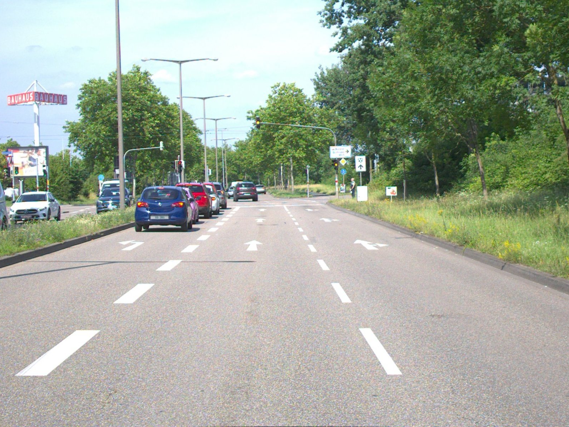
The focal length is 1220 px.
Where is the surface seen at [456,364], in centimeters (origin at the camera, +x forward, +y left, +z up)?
(1048, -148, -129)

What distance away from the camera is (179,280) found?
64.2ft

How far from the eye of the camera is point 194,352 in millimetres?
11367

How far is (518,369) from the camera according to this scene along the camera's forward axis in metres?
10.2

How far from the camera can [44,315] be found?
14.4m

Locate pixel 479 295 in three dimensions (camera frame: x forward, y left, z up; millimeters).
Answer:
(16732, -2675, -1121)

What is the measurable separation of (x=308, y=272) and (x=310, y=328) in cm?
835

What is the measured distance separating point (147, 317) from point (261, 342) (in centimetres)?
258

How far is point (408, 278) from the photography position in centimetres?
1980

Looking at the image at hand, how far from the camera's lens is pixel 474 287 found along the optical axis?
18018 mm

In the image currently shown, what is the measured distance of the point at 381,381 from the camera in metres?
9.59

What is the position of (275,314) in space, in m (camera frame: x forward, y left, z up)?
(14.68, 0.11, -1.20)

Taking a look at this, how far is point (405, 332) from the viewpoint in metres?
12.7

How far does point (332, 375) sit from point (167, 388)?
1.39 meters

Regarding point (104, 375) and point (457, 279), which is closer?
point (104, 375)

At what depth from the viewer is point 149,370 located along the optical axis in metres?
10.3

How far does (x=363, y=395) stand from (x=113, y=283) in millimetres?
10158

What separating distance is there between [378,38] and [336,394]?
196 ft

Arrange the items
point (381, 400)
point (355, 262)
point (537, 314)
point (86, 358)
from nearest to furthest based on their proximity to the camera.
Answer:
point (381, 400)
point (86, 358)
point (537, 314)
point (355, 262)

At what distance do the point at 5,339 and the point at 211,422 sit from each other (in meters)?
4.77

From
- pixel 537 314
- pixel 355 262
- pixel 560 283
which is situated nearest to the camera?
pixel 537 314

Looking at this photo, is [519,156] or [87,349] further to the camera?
[519,156]

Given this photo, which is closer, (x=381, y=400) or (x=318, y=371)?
(x=381, y=400)
